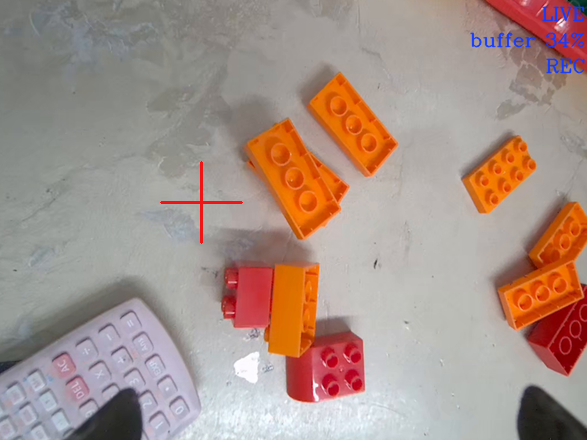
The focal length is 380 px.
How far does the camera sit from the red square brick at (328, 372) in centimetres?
~24.2 centimetres
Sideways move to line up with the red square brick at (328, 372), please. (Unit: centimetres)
right by 0.2 centimetres
